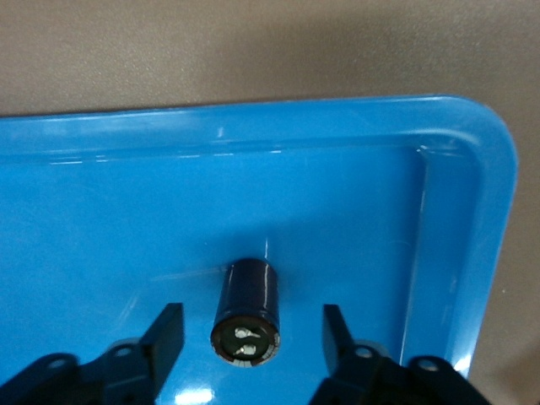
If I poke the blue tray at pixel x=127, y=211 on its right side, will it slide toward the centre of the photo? No
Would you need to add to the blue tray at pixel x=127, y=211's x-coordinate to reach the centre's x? Yes
